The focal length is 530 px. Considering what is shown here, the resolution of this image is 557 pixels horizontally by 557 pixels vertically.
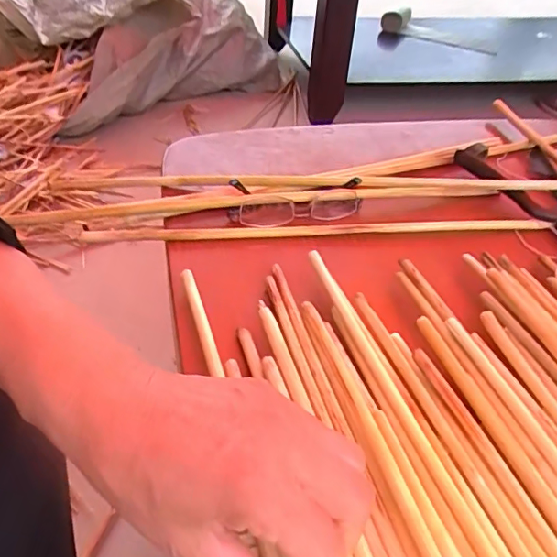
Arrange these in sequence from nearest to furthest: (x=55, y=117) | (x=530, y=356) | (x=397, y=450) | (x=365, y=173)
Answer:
(x=397, y=450)
(x=530, y=356)
(x=365, y=173)
(x=55, y=117)

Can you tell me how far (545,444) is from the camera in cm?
31.9

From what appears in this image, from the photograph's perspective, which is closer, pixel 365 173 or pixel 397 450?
pixel 397 450

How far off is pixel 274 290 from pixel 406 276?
0.369 feet

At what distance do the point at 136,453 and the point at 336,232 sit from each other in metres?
0.323

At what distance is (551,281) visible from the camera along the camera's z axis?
446mm

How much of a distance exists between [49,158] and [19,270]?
103.9 cm

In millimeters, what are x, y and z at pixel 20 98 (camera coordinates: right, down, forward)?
(-601, -419, 1241)

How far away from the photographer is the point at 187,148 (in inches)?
22.89

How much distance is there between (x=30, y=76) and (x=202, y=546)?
4.565 ft

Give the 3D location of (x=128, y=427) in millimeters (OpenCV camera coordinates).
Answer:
(-61, 61, 219)

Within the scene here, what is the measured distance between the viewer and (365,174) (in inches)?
20.81

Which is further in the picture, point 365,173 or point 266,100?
point 266,100

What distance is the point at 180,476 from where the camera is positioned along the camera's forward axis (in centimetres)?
20.6

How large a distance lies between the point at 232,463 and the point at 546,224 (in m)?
0.442

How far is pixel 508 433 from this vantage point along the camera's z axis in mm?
324

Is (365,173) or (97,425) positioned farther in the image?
(365,173)

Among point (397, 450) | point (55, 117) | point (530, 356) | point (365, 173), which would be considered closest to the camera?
point (397, 450)

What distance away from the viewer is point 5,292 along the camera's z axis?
24.5 cm

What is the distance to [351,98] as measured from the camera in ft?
5.160

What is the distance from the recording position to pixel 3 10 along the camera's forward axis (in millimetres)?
1322

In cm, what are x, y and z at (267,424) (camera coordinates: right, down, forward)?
(-0.4, 6.0, 22.0)

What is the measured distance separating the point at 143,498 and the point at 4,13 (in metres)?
1.482
